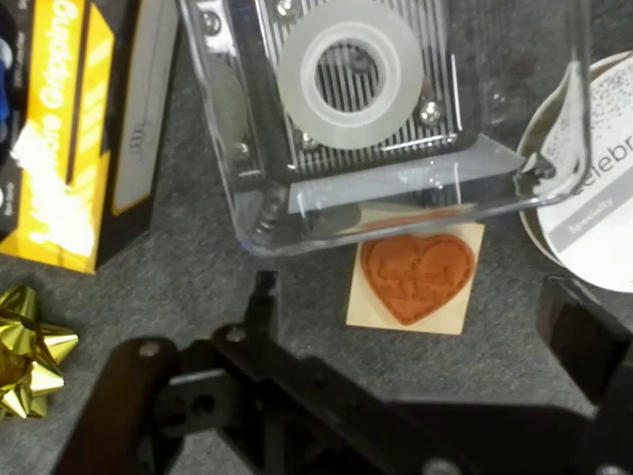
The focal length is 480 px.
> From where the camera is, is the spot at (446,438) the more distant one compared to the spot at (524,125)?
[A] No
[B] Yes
A
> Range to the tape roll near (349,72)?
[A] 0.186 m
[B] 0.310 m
A
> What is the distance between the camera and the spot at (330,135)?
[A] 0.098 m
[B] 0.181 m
B
